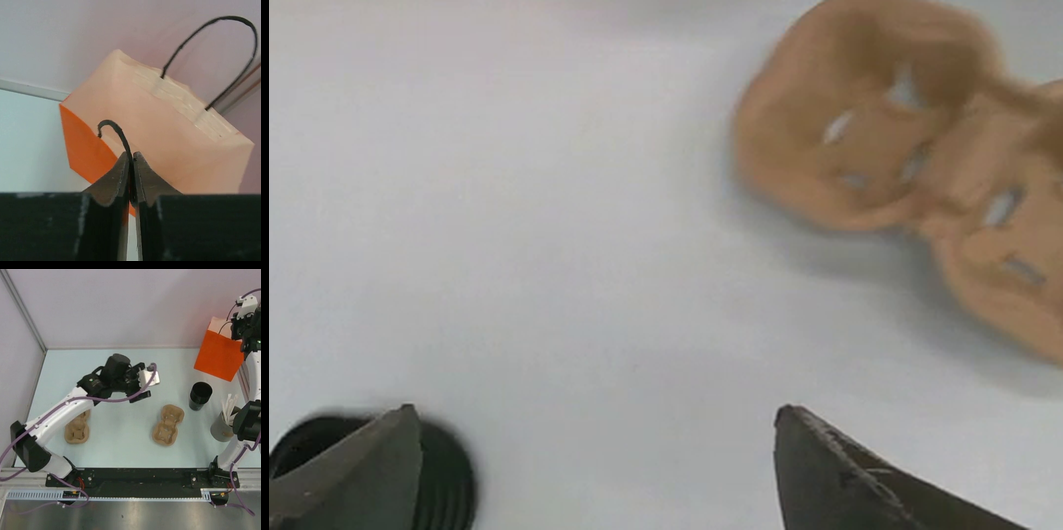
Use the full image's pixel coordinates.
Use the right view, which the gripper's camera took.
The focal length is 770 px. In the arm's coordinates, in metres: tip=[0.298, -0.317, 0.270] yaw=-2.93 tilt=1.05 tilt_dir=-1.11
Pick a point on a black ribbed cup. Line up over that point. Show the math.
Black ribbed cup: pixel (439, 491)
Spot straight below the gripper: (801, 419)
Error right in the picture ≈ -0.184 m
Error up in the picture ≈ -0.036 m
Picture right, in the arm's axes = (cos(yaw), sin(yaw)) = (cos(-2.93), sin(-2.93)) = (-0.978, -0.210)
Picture up, in the arm's axes = (-sin(yaw), cos(yaw)) = (0.210, -0.978)
Move = error right × picture right + error up × picture up = -0.184 × (-0.978, -0.210) + (-0.036) × (0.210, -0.978) = (0.172, 0.074) m
New position = tip + move = (0.298, -0.317) + (0.172, 0.074) = (0.470, -0.243) m
Length of the move = √(0.172² + 0.074²) = 0.187 m
Lined up before the move (within 0.02 m)? 0.187 ≥ 0.02, so no
